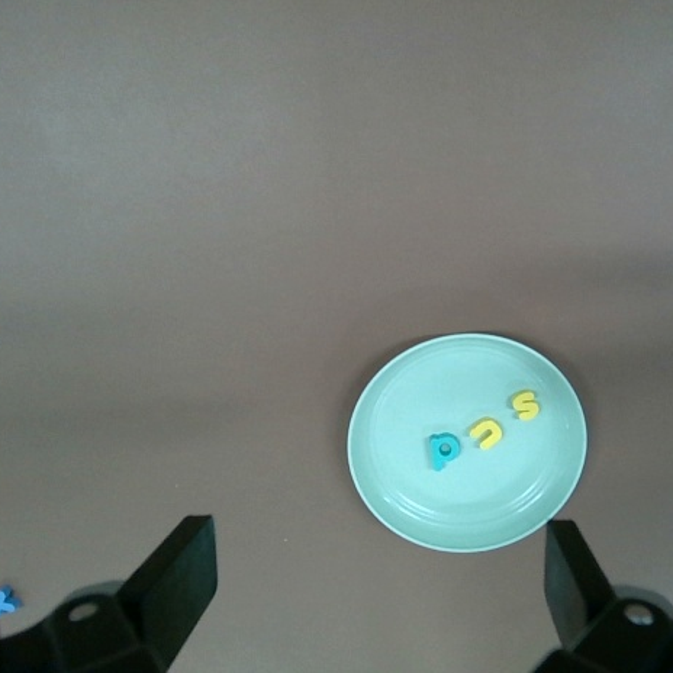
The blue plate measures 19.6 cm across.
